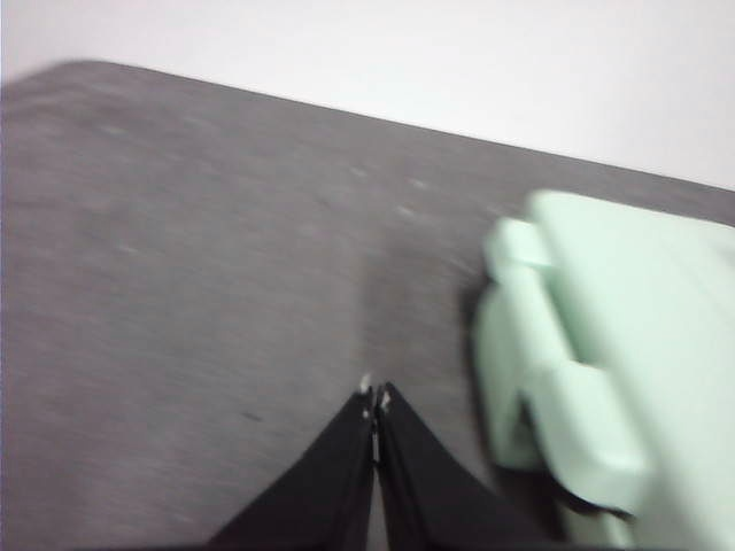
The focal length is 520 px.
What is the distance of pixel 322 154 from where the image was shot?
548mm

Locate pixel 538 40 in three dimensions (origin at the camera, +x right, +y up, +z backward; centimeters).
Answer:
(19.9, 28.9, -64.4)

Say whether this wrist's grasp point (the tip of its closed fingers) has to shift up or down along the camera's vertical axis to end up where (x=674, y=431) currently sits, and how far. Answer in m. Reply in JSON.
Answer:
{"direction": "down", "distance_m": 0.022}

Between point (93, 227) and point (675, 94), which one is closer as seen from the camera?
point (93, 227)

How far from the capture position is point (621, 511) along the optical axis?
0.18 metres

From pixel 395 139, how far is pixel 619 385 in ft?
1.60

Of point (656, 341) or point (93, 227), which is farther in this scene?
point (93, 227)

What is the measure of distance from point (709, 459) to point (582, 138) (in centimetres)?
62.4

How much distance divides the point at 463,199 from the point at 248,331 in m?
0.29

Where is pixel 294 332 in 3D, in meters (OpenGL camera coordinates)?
(-0.048, -0.033, -0.309)

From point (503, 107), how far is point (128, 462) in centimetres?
61.8

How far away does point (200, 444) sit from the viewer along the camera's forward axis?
0.774 feet

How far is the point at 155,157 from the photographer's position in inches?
18.15

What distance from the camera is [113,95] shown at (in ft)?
1.85

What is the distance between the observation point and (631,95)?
68.0cm

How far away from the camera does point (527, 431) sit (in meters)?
0.24

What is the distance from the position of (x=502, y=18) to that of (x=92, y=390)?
60.1 cm

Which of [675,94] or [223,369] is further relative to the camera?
[675,94]

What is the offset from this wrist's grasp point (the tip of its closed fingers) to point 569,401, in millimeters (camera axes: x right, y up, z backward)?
(71, -17, -72)

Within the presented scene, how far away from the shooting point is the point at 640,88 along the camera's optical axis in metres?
0.68

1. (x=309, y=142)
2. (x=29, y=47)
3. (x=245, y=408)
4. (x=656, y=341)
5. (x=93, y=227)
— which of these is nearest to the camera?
(x=656, y=341)

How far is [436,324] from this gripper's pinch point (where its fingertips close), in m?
0.22

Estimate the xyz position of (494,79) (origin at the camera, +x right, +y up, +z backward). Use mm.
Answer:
(151, 251, -669)

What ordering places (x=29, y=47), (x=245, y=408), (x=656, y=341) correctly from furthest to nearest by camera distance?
(x=29, y=47) > (x=245, y=408) > (x=656, y=341)

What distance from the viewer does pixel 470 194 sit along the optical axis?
0.54 meters

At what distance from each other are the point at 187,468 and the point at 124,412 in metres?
0.04

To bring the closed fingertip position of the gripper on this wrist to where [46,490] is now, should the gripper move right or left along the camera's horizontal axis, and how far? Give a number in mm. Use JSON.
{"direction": "left", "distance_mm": 130}
